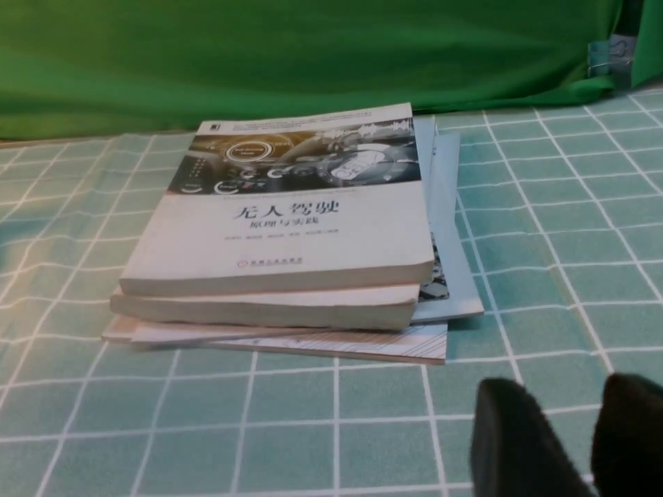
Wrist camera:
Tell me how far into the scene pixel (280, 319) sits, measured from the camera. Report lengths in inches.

Around 13.5 inches.

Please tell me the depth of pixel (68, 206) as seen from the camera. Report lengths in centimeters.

It's roughly 52.1 centimeters from the lens.

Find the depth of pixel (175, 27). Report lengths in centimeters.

Maybe 58.4 centimeters.

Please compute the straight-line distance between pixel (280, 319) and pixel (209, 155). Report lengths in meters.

Around 0.183 meters.

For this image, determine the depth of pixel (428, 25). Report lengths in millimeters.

565 millimeters, roughly.

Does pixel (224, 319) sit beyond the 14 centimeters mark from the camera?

Yes

